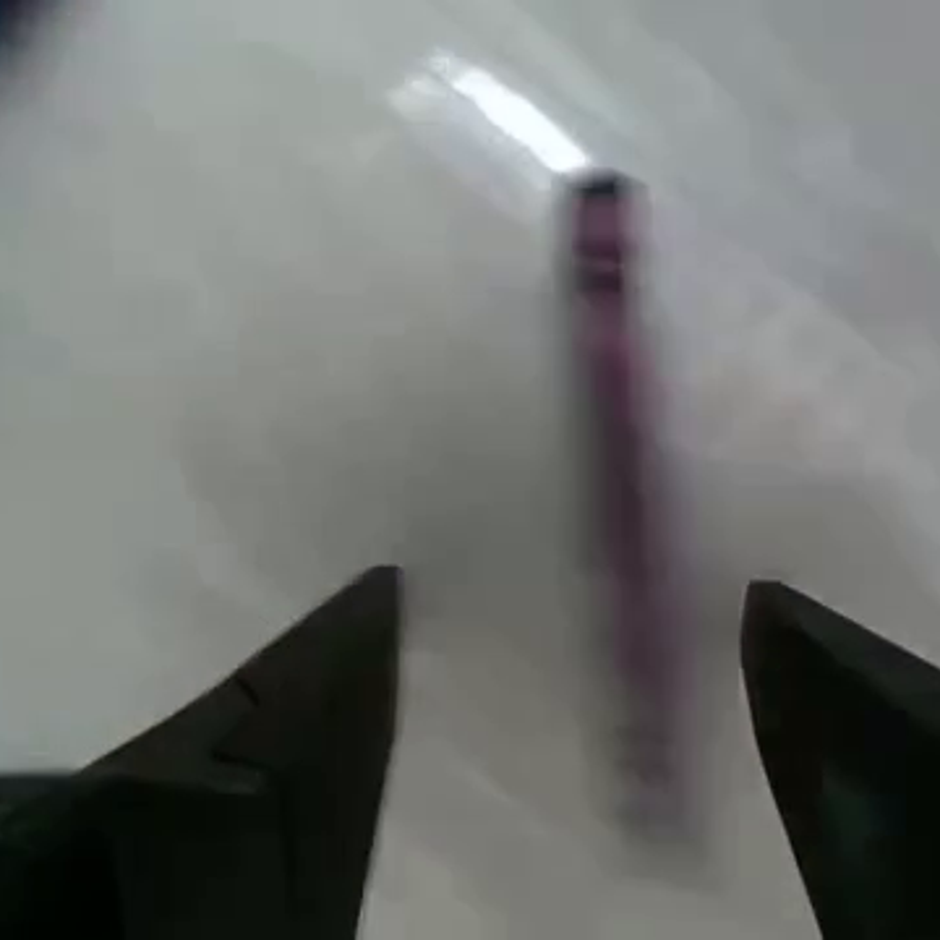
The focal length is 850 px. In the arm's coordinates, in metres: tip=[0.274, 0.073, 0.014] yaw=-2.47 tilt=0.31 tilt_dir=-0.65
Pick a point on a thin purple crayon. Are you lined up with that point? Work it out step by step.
Thin purple crayon: pixel (617, 471)
Going straight down, the gripper lands at: (576, 618)
Gap right in the image: about 0.005 m
Gap up in the image: about 0.019 m
Image right, in the arm's axes = (cos(yaw), sin(yaw)) = (cos(-2.47), sin(-2.47)) = (-0.783, -0.622)
Image up, in the arm's axes = (-sin(yaw), cos(yaw)) = (0.622, -0.783)
Move = gap right * image right + gap up * image up = 0.005 * (-0.783, -0.622) + 0.019 * (0.622, -0.783) = (0.008, -0.018) m
Target = tip + move = (0.274, 0.073) + (0.008, -0.018) = (0.282, 0.055) m
Distance to move = sqrt(0.008^2 + (-0.018)^2) = 0.01970 m
Lined up (within 0.02 m)? 0.01970 < 0.02, so yes
